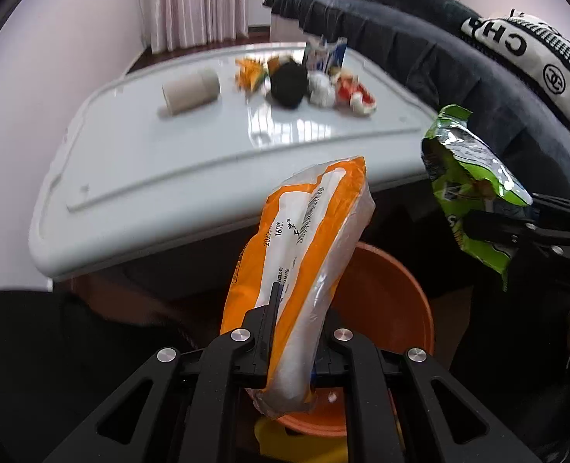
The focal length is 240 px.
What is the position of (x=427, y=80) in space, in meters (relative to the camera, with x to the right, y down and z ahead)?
(0.262, -0.282, 0.317)

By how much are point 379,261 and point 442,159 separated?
0.617ft

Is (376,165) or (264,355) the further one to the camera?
(376,165)

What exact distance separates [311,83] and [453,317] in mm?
436

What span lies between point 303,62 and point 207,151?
0.252 m

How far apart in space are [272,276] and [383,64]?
0.547 metres

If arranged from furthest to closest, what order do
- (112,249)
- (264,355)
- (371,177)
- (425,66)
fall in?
(425,66), (371,177), (112,249), (264,355)

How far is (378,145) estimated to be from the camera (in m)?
0.266

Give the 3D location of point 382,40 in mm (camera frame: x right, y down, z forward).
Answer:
(217, -435, 377)

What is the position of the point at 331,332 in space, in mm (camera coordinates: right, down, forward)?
(17, 36, 79)

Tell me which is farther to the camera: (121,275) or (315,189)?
(121,275)

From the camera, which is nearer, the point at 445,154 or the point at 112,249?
the point at 445,154

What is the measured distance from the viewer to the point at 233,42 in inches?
57.33

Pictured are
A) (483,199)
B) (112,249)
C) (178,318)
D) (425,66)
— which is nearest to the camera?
(483,199)

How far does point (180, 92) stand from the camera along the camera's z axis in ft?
0.864

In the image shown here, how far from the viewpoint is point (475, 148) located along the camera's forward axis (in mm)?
95

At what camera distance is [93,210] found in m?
0.196

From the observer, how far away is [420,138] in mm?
288

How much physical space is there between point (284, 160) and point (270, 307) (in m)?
0.181

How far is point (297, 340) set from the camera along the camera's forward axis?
7.1 centimetres

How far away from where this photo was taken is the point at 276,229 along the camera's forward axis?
11.9 centimetres

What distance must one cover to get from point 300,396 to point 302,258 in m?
0.051

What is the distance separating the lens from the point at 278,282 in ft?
0.332
